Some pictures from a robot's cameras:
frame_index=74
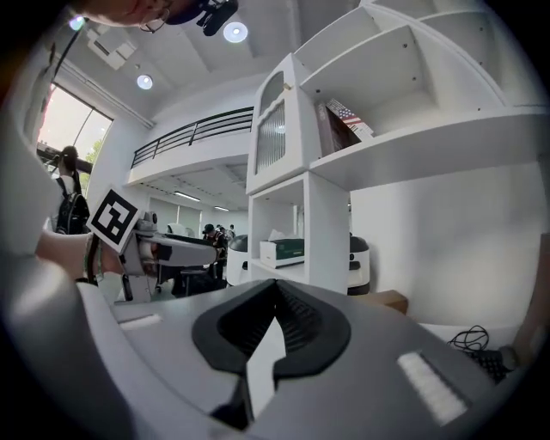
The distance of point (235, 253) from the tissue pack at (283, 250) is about 0.77 m.
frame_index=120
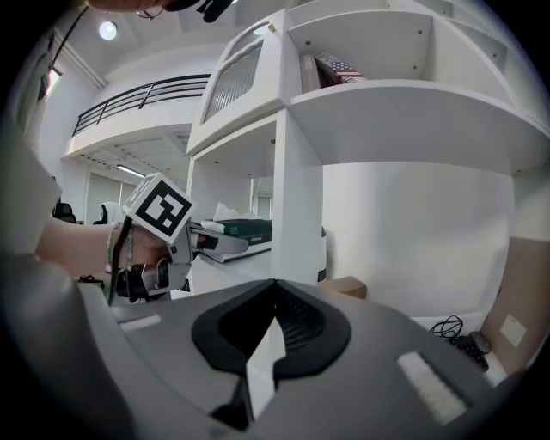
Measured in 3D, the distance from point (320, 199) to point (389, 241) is 0.62 m.
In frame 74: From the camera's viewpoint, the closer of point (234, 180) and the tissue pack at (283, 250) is the tissue pack at (283, 250).
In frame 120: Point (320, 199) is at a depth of 0.31 m.
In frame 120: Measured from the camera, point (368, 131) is 0.17 m away.
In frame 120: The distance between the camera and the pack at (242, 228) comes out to 0.24 m.
